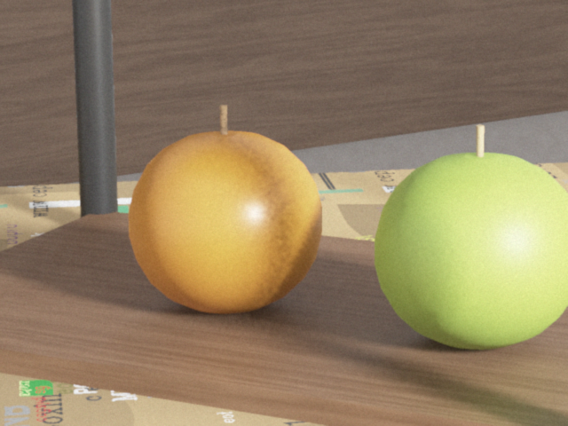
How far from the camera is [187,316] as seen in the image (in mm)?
676

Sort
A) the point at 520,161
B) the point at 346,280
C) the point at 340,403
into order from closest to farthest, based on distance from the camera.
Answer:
the point at 340,403 < the point at 520,161 < the point at 346,280

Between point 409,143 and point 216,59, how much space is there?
0.571 m

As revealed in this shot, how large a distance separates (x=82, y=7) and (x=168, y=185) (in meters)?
0.171

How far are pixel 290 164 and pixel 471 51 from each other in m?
4.428

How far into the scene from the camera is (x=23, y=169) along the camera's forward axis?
4423 mm

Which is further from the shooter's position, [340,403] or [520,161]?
[520,161]

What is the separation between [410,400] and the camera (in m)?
0.588

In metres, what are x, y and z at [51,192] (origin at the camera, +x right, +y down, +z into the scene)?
(-0.109, -0.010, 0.899)

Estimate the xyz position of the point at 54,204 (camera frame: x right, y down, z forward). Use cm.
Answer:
(-10.5, -0.4, 87.5)

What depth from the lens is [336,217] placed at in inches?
33.24

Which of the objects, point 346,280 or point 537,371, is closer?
point 537,371

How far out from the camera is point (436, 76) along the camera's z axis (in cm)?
500.1

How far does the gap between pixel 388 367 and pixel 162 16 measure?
13.003 ft

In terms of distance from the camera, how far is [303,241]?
660 mm

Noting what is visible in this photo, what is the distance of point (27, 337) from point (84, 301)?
45mm

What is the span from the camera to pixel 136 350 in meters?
0.640

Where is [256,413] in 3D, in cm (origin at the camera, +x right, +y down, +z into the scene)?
(-0.9, 6.3, 60.3)

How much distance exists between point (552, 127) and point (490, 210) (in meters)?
4.495

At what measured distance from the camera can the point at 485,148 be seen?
15.759 feet

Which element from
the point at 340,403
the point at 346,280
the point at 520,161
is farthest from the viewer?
the point at 346,280

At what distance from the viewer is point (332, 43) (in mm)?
4807
